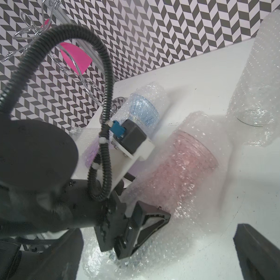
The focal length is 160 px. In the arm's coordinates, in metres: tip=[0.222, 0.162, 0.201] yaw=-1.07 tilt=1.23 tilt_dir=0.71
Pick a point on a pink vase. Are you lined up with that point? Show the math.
Pink vase: pixel (187, 166)
Spot straight below the gripper: (212, 264)
Gap right in the picture ~ 0.007 m, after correcting for the viewing angle (in raw pixels, the point is left of the landing spot)
Gap up in the picture ~ 0.107 m
Picture right, in the arm's axes = (cos(yaw), sin(yaw)) = (cos(-1.07), sin(-1.07)) = (0.480, -0.877)
Picture up, in the arm's axes = (-sin(yaw), cos(yaw)) = (0.877, 0.480)
Move = gap right * picture right + gap up * picture up = 0.007 * (0.480, -0.877) + 0.107 * (0.877, 0.480) = (0.097, 0.045) m
Goal = tip + move = (0.222, 0.162) + (0.097, 0.045) = (0.319, 0.207) m
Length of the move = sqrt(0.097**2 + 0.045**2) = 0.107 m
Lined up (within 0.02 m)? 0.107 >= 0.02, so no
